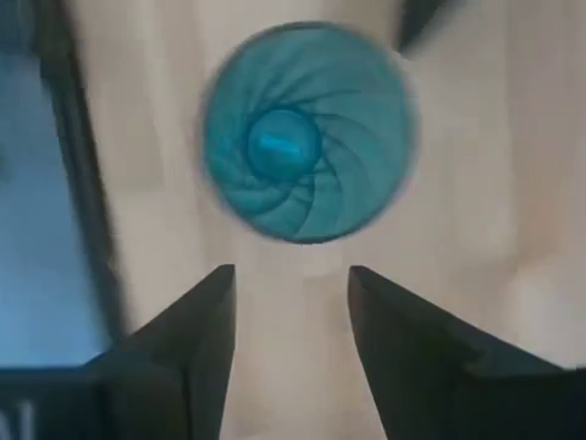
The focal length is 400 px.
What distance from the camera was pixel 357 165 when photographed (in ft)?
1.042

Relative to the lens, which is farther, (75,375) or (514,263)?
(514,263)

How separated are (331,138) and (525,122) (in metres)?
0.158

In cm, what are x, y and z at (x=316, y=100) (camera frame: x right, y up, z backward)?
(1.8, 9.2, -30.6)

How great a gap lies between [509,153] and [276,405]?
288mm

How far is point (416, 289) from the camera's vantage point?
341 millimetres

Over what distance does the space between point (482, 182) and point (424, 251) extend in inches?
2.86

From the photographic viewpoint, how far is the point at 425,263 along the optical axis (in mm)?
338

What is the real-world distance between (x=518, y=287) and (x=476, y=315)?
0.042m

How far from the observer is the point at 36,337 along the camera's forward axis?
31.2 centimetres

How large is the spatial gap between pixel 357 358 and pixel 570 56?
0.976 ft

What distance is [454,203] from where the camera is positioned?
1.090 feet

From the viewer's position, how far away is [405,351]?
8.1 centimetres

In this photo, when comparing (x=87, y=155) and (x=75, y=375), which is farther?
(x=87, y=155)

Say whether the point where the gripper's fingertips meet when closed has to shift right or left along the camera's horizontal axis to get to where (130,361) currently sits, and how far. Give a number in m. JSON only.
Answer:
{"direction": "left", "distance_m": 0.027}

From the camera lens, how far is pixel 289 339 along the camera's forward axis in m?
0.335

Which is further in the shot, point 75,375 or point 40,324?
point 40,324

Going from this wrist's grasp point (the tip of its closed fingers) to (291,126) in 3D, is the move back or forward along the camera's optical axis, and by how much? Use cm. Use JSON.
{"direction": "forward", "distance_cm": 19.7}

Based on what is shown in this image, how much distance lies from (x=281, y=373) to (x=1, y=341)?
9.37 inches

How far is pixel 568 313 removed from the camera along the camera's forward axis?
0.359m

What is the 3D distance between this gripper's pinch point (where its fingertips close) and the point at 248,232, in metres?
0.211

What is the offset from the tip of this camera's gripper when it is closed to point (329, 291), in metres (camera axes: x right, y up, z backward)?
(0.027, -0.041, -0.223)

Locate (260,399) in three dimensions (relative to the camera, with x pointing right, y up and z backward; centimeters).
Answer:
(-2.9, -15.6, -34.2)

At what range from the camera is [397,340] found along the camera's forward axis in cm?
8.3

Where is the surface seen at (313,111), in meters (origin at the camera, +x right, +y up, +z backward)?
(0.015, 0.084, -0.307)
